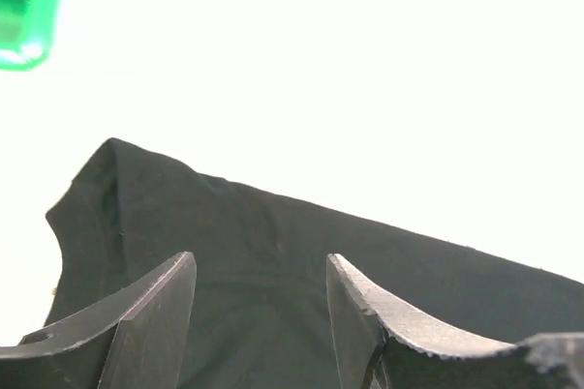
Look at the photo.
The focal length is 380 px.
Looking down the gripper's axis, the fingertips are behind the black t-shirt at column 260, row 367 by 22mm.
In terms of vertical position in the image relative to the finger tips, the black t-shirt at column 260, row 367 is further down.
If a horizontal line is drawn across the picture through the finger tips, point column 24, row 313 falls below it.
